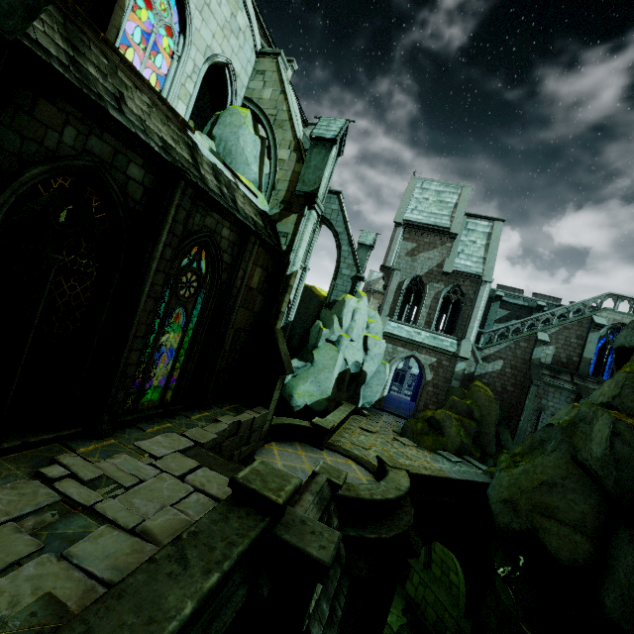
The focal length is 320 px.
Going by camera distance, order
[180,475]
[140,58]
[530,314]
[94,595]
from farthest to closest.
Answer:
1. [530,314]
2. [140,58]
3. [180,475]
4. [94,595]

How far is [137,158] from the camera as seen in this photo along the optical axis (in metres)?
5.89

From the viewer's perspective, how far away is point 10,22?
289 cm

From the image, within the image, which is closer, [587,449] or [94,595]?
[94,595]

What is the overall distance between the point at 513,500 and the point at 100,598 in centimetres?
1325

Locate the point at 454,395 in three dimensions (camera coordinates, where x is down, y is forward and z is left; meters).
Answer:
(5.86, 23.59, -10.21)

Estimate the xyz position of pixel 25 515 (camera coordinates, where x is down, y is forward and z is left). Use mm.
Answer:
(2607, 4160, 3829)

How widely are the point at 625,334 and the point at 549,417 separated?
47.2ft

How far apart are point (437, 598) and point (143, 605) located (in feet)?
60.8

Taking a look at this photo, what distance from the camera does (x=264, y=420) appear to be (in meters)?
11.3

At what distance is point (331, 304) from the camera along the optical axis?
2297cm

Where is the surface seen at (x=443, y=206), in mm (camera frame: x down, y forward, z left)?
(-9822, 28188, -11231)

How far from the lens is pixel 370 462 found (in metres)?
13.9

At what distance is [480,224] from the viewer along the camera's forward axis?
28391 mm

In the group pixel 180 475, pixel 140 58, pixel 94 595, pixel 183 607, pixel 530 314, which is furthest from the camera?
pixel 530 314

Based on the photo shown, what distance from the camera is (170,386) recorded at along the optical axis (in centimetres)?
911

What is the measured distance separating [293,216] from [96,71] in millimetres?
7454

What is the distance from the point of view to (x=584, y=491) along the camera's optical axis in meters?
10.3

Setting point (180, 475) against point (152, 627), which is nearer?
point (152, 627)

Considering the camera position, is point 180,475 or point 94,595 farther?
point 180,475

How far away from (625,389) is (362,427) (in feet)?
39.7

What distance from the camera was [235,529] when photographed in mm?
4059

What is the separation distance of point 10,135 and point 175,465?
588 centimetres
